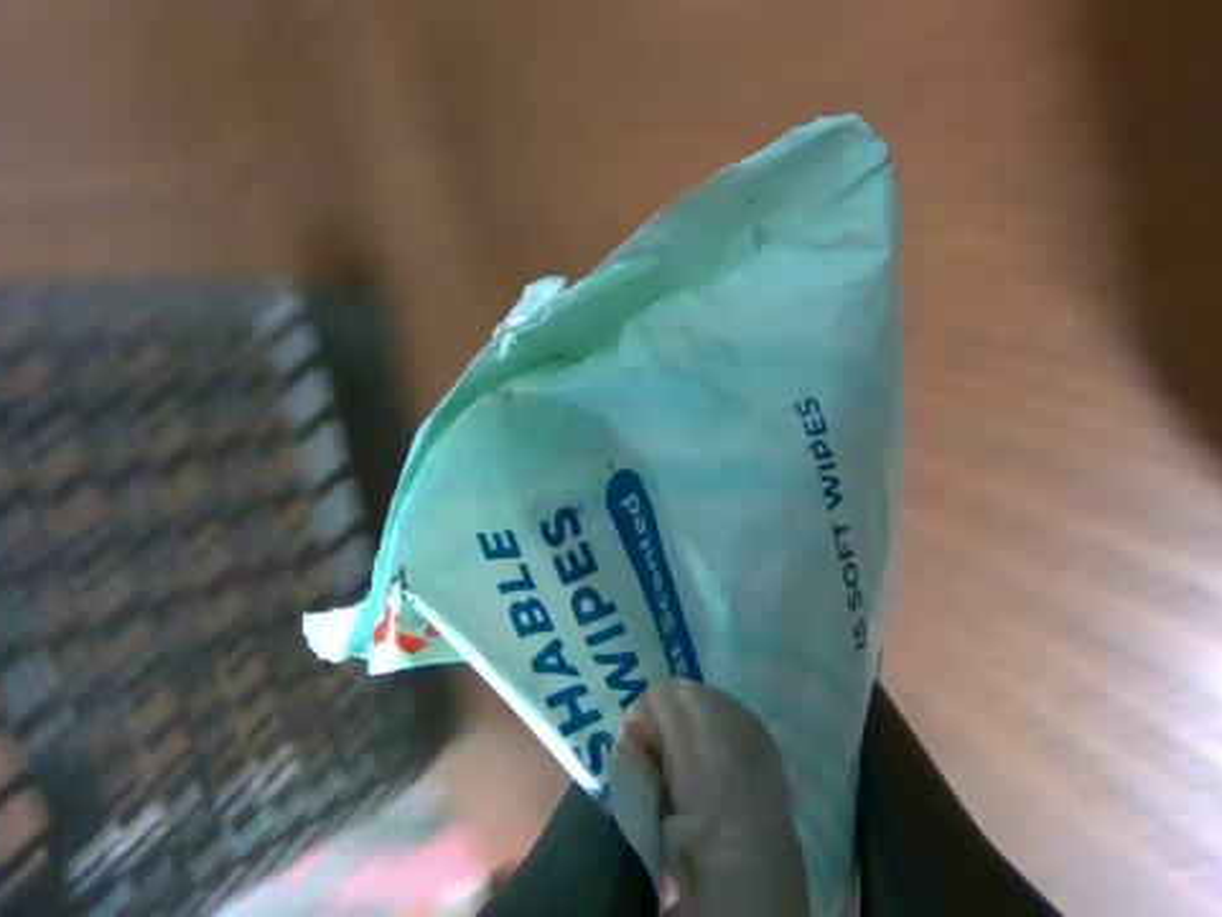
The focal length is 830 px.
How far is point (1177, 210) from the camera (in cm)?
11.5
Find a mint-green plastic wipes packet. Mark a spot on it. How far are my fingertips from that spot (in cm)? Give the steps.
Where the fingertips would meet: pixel (731, 758), depth ≈ 9.5 cm
Mint-green plastic wipes packet: pixel (635, 543), depth ≈ 7.0 cm
Forward = object depth - fingertip depth = 7.0 - 9.5 = -2.5 cm
Right of the fingertips ≈ -0.8 cm
Down from the fingertips ≈ -2.7 cm
Straight-line distance = √(forward² + right² + down²) = √((-2.5)² + (-0.8)² + (-2.7)²) = 3.8 cm
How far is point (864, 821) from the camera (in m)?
0.071
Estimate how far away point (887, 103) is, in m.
0.150
